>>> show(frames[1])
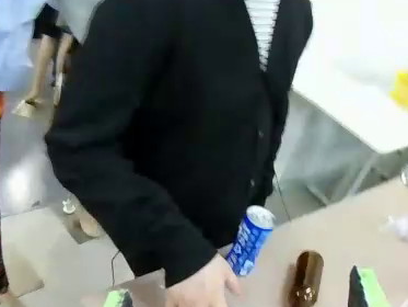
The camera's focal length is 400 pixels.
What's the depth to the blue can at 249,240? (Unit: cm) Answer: 63.5
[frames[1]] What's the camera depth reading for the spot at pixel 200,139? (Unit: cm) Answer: 62.9
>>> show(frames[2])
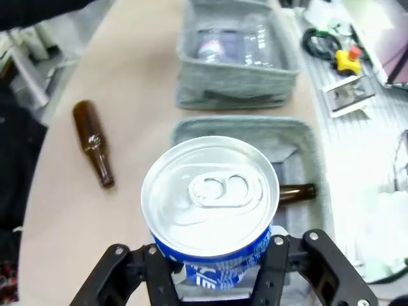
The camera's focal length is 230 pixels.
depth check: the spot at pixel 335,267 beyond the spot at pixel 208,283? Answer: No.
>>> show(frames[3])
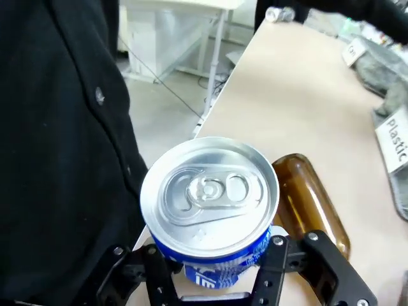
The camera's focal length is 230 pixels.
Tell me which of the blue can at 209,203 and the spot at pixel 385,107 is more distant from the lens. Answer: spot at pixel 385,107
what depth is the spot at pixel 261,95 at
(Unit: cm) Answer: 37.6
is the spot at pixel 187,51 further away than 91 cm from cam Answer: Yes.
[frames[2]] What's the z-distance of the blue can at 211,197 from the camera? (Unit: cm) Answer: 9.6
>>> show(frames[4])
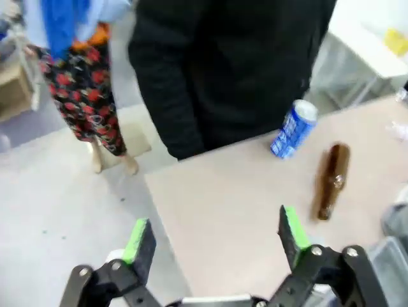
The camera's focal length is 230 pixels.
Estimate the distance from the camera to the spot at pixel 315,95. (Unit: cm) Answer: 213.4
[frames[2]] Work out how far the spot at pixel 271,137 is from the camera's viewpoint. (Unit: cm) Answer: 37.6
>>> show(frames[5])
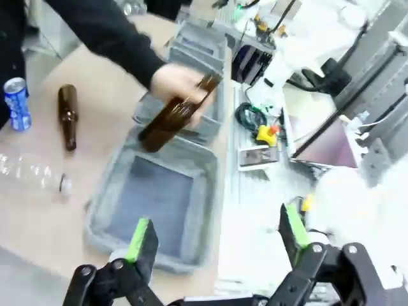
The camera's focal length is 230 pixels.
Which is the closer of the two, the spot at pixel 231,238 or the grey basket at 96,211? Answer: grey basket at 96,211
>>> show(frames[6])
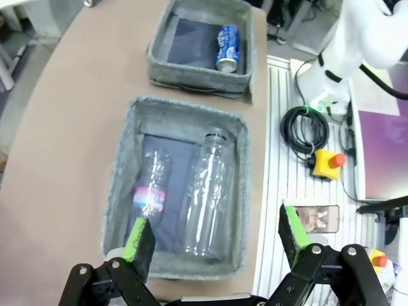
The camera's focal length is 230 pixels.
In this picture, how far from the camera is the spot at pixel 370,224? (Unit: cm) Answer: 60.9
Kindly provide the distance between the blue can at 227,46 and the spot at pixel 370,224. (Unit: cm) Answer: 71.0
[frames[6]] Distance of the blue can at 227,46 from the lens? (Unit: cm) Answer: 50.8
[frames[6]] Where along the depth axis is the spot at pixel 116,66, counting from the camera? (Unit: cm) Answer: 51.4
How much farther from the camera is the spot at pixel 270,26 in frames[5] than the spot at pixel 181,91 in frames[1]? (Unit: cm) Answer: 152.5
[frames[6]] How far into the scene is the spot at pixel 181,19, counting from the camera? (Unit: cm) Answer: 57.3
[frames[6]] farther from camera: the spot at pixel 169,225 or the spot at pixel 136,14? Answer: spot at pixel 136,14
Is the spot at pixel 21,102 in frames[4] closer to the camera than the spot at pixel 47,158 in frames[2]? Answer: No.
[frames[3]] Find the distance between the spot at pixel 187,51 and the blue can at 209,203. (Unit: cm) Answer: 234.4
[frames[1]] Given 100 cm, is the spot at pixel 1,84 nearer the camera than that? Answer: Yes.
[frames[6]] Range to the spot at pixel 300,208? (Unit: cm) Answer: 56.6
